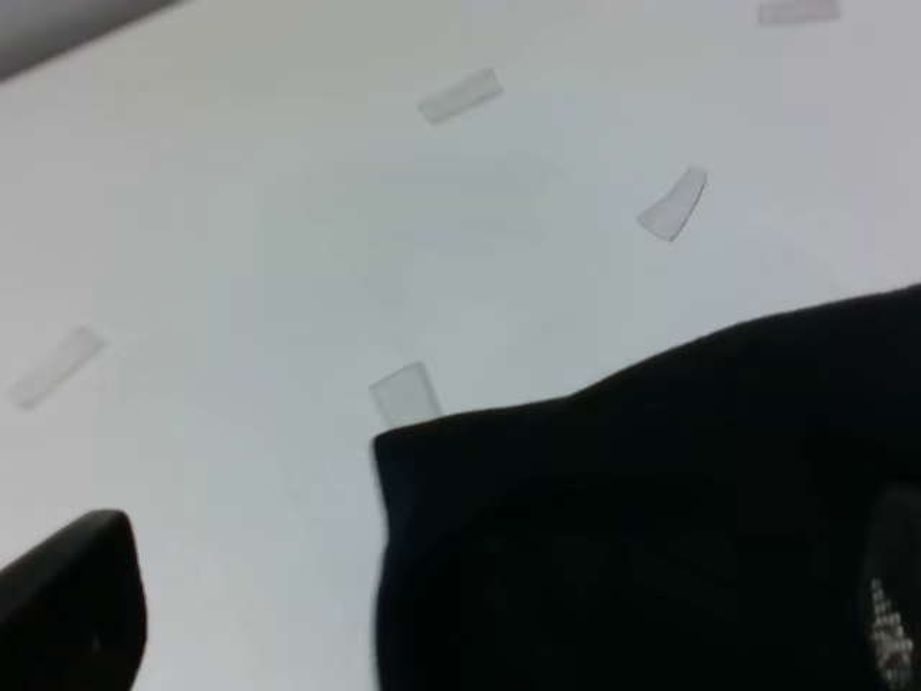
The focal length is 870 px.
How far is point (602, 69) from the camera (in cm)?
32.6
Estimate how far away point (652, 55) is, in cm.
32.7
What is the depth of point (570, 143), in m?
0.306
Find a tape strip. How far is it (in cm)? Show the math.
Location: (405, 390)
Edges: (378, 408), (433, 387)
Size in pixels = √((433 − 378)² + (408 − 387)²) = 59 px
Physical size ≈ 1.7 cm
Depth = focal length × physical size / size in pixels = 870 × 1.7 / 59 = 25.1 cm
